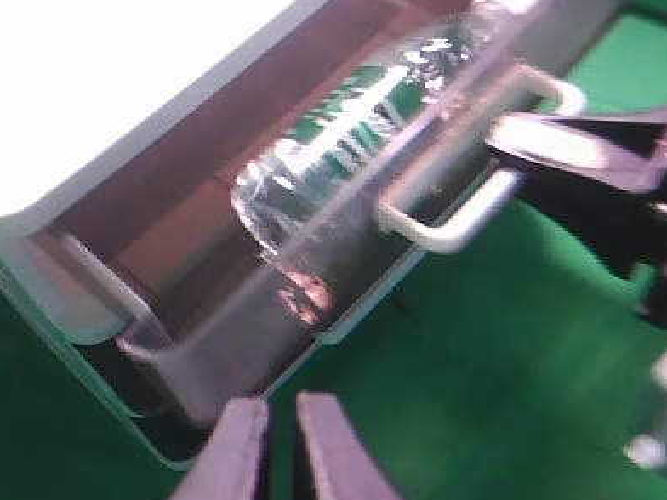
### How long would a straight line from the bottle at (363, 140) to the cabinet at (67, 12) be? Answer in inches.
6 in.

### Is the bottle at (363, 140) nearer to the point the photo was taken from than the surface at (569, 327)? Answer yes or no.
Yes.

### Which of the surface at (402, 41) and the surface at (119, 96) is at the greater distance from the camera?
The surface at (402, 41).

### What's the range from the camera to the surface at (228, 424)? Answer in inches.
4 in.

### What's the distance between the surface at (402, 41) and the surface at (119, 96)? Answer in inches.
6 in.

### Give me the depth of the cabinet at (67, 12). Answer in inches.
15 in.

### What's the range from the camera to the surface at (587, 378)? Answer in inches.
22 in.

